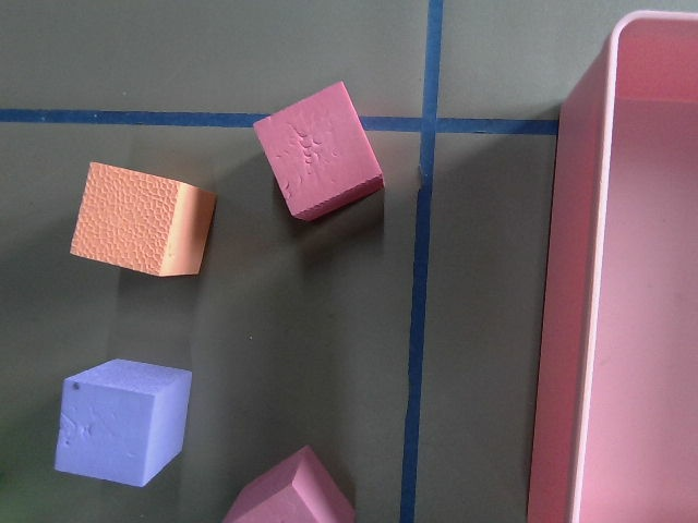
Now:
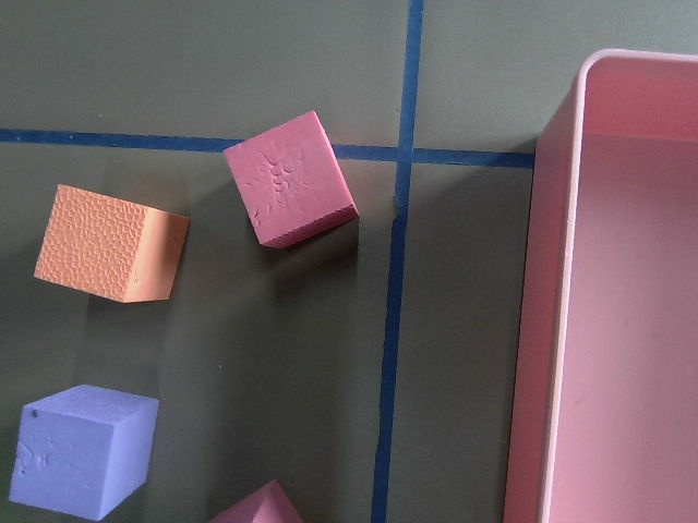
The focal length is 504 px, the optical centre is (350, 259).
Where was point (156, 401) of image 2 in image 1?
[189, 373]
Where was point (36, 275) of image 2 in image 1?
[72, 251]
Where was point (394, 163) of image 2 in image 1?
[418, 134]
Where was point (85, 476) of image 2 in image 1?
[128, 444]
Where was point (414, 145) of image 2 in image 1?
[438, 115]
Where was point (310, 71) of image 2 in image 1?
[332, 43]
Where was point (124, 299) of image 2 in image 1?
[160, 273]
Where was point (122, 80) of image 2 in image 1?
[144, 56]
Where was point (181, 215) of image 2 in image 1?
[208, 190]
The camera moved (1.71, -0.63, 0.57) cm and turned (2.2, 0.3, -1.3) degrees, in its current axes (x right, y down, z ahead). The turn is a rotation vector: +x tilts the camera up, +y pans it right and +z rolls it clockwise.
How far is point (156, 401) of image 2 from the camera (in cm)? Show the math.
Same point in image 1: (189, 373)
Lens distortion: small
Without the rotation = (189, 373) rotated by (-2.2, -0.3, 1.3) degrees = (182, 390)
Shift in x = 182 − 156 = 26 px
Pixels from centre = 182 − 350 = -168 px
Depth = (focal length × move right − pixels from centre × move ahead) ÷ shift = (504 × 1.71 − (-168) × 0.57) ÷ 26 = (861.84 − (-95.76)) ÷ 26 = 957.6 ÷ 26 = 36.8 cm
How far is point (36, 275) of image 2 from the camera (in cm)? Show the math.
Same point in image 1: (72, 251)
Lens distortion: small
Without the rotation = (72, 251) rotated by (-2.2, -0.3, 1.3) degrees = (69, 264)
Shift in x = 69 − 36 = 33 px
Pixels from centre = 69 − 350 = -281 px
Depth = (focal length × move right − pixels from centre × move ahead) ÷ shift = (504 × 1.71 − (-281) × 0.57) ÷ 33 = (861.84 − (-160.17)) ÷ 33 = 1022.01 ÷ 33 = 31.0 cm
